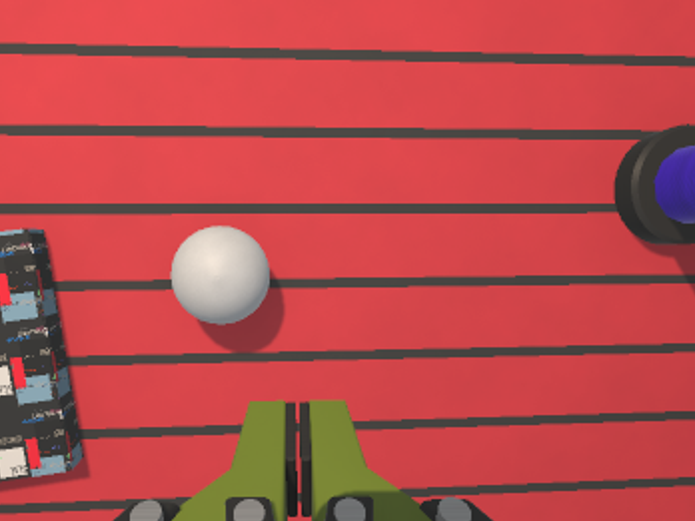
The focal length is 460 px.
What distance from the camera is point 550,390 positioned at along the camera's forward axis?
0.39 metres

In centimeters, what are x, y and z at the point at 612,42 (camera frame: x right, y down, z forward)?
(19.9, -16.5, 39.7)

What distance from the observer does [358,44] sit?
1.178ft

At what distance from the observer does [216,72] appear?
1.113ft

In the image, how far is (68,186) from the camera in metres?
0.32

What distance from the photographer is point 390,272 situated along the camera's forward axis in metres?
0.37

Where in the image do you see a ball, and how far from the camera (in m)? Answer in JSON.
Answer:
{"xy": [220, 274], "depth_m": 0.277}

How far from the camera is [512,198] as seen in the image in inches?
15.12

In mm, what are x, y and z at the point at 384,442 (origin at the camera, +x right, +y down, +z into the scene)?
(28, 145, 367)

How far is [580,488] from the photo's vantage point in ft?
1.31

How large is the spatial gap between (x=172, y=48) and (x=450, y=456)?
0.38 meters

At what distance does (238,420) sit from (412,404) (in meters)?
0.14

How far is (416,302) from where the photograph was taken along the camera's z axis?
1.216 feet
